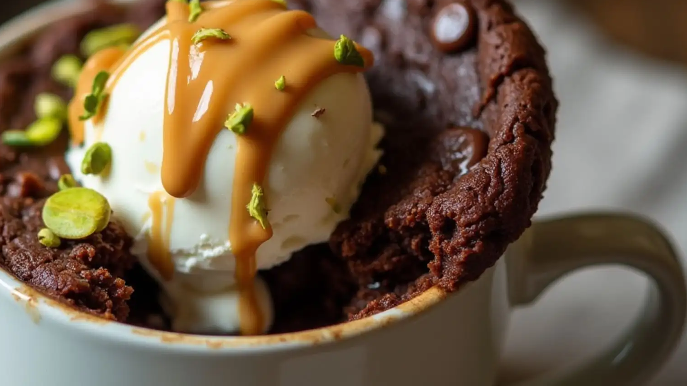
1. what depth is the melted chocolate chip at pixel (461, 149) at
Use mm. Number only.
243
2. How far is the baked chocolate cake at pixel (414, 87) from me, looking through this camera? Use mm. Number only.
260
3. please estimate depth for the scoop of white ice cream at pixel (205, 214)
Use mm. Number only.
234
